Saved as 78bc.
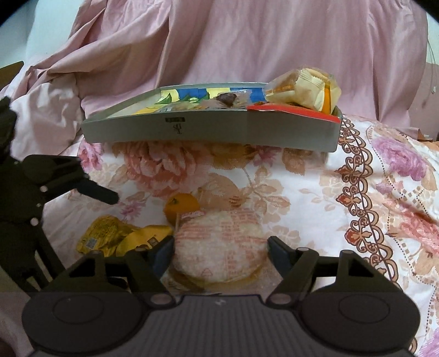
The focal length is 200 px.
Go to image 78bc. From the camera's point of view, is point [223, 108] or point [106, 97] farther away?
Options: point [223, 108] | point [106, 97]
point [106, 97]
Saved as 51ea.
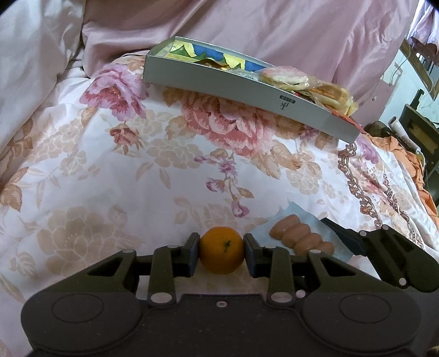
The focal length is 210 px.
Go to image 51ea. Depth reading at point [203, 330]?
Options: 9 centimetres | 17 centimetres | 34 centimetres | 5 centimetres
5 centimetres
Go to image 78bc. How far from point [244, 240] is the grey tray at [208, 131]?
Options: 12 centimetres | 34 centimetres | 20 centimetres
12 centimetres
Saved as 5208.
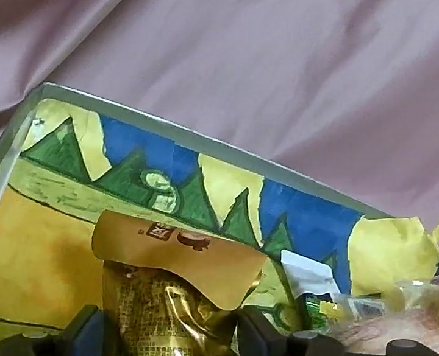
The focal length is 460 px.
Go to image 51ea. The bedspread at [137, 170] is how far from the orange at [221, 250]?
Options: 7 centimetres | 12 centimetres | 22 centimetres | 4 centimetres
12 centimetres
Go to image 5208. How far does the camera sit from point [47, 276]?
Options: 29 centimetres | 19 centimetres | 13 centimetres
19 centimetres
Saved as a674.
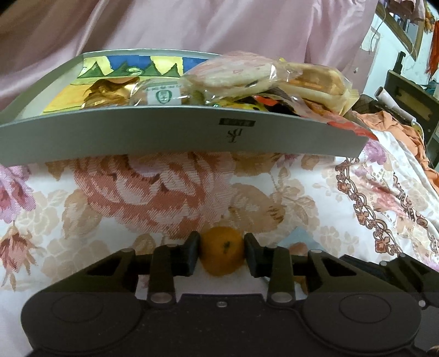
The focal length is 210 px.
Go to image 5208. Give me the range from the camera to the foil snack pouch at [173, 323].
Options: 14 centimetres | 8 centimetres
14 centimetres
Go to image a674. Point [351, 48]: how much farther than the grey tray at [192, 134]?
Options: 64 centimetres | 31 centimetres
31 centimetres
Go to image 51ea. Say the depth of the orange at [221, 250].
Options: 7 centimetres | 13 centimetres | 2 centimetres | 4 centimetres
13 centimetres
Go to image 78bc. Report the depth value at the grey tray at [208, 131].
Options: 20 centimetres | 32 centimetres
20 centimetres
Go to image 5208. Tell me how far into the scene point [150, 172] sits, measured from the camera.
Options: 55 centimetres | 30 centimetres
30 centimetres
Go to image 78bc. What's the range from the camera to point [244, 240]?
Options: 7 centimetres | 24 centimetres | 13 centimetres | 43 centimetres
13 centimetres
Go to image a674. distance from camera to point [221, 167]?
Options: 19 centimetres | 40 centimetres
19 centimetres
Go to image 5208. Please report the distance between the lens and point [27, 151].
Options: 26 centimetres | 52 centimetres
26 centimetres
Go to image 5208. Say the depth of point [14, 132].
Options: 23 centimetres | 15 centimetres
23 centimetres
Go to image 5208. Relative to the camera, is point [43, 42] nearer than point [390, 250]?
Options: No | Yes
Yes
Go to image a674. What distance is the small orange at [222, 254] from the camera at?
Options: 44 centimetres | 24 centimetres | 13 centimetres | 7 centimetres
13 centimetres
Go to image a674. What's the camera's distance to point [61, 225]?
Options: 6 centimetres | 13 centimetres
13 centimetres
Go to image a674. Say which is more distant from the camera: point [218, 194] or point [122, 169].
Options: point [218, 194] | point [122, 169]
point [218, 194]
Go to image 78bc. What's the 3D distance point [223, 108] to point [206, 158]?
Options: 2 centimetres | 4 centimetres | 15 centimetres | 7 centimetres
7 centimetres
